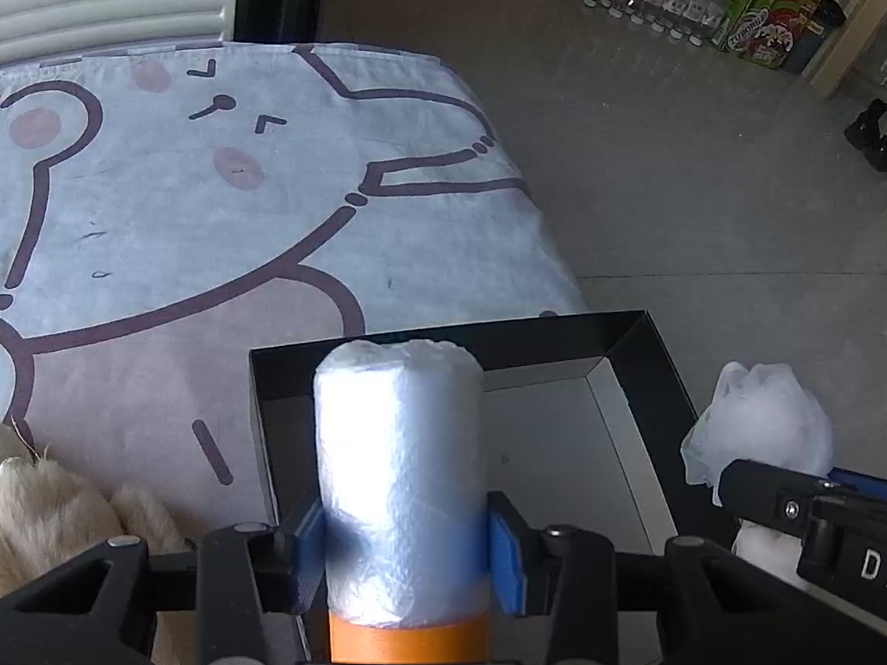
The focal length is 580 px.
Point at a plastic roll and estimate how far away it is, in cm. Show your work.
Position in the image: (401, 480)
Opposite edges: (322, 503), (485, 498)
Span in pixels = sqrt((485 - 322)**2 + (503 - 498)**2) = 163 px
Physical span ~ 3.8 cm
Depth = focal length * physical span / span in pixels = 580 * 3.8 / 163 = 13.5 cm
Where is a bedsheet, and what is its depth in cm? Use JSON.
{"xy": [69, 249], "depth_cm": 30.2}
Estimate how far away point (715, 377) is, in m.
0.60
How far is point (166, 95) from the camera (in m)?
0.38
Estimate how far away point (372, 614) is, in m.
0.12
